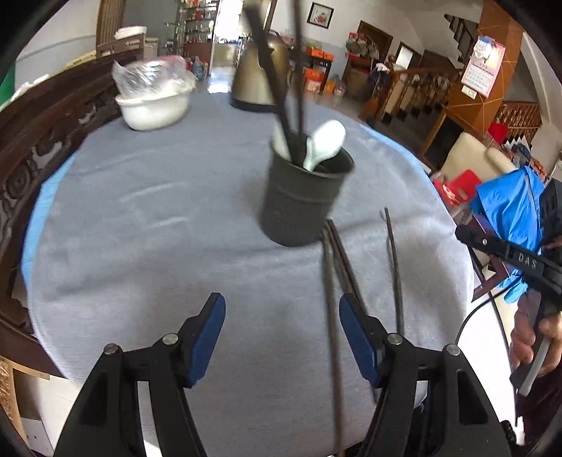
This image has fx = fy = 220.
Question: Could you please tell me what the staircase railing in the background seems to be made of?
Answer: The staircase railing seems to be made of wood.

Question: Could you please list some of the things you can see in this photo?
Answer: I can see a table with a cloth, a cup holding utensils, some thin sticks, a white bowl, a metallic container, a staircase and a wall calendar.

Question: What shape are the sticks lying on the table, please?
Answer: They are long, thin and straight.

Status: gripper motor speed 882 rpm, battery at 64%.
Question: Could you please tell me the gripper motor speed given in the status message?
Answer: 882 rpm

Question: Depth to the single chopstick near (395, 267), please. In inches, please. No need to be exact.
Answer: Roughly 10 in from the viewpoint.

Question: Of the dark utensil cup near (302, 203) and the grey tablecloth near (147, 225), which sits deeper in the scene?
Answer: The grey tablecloth is further away.

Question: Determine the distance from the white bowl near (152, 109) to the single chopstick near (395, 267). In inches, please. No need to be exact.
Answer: I get 20 in.

